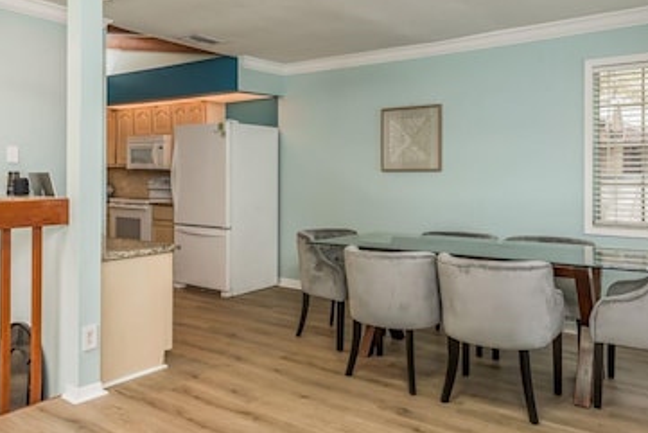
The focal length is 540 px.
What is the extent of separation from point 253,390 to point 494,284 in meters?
1.43

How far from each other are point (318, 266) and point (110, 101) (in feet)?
13.7

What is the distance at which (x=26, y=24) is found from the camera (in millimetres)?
3581

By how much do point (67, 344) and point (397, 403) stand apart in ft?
5.77

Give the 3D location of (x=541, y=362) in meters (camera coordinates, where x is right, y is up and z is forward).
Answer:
(1.42, -0.94, 3.69)

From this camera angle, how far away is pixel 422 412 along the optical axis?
9.39 ft

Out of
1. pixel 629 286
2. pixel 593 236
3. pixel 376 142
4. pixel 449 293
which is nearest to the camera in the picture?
pixel 449 293

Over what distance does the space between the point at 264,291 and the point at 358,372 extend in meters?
2.36

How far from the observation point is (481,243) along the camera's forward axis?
3.70 m

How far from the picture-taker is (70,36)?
280cm

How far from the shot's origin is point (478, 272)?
275 cm

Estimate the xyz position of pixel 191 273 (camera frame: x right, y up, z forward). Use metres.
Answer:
(-1.37, -0.58, 5.64)

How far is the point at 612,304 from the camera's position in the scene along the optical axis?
9.31 ft

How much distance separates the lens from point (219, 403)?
115 inches

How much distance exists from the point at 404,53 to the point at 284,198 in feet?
6.58

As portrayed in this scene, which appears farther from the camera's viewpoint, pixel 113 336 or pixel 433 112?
pixel 433 112

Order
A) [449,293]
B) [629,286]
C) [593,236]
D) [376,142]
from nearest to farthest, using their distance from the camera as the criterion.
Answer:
[449,293] → [629,286] → [593,236] → [376,142]

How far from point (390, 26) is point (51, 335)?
3255 millimetres

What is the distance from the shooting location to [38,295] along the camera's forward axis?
9.01 feet

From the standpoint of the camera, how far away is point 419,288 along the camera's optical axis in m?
3.05

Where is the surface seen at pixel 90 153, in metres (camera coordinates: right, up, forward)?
(-1.24, 0.34, 2.84)

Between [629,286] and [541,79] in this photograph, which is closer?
[629,286]

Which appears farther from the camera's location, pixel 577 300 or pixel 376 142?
pixel 376 142
